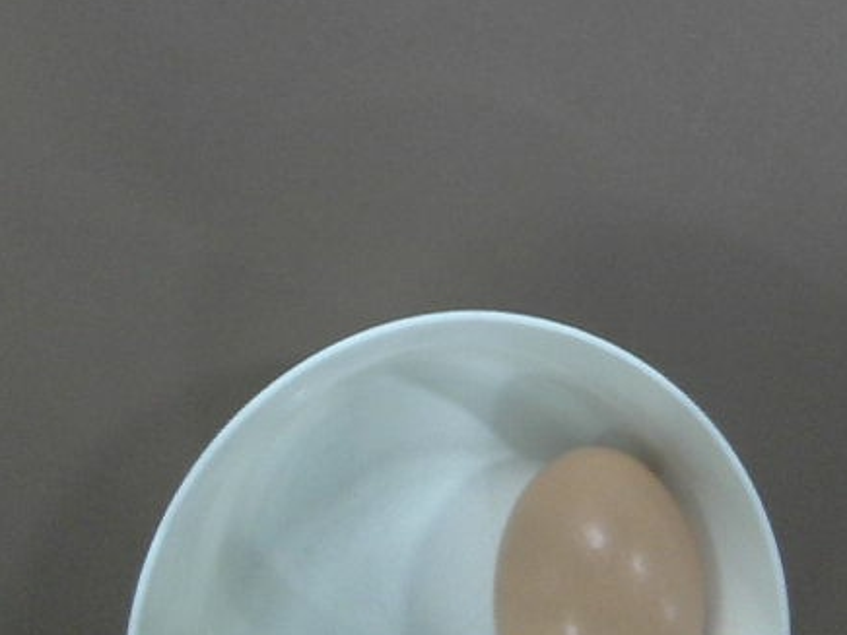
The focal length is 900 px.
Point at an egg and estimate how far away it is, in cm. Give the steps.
Pixel: (601, 564)
Endpoints: (500, 551), (698, 551)
Span in pixels = 698 - 500 = 198 px
Real span ≈ 4.1 cm
Distance = focal length * real span / span in pixels = 900 * 4.1 / 198 = 18.6 cm
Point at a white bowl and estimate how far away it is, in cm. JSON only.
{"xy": [335, 525], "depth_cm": 20.7}
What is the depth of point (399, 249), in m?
0.217
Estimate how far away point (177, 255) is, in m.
0.209
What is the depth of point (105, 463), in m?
0.203
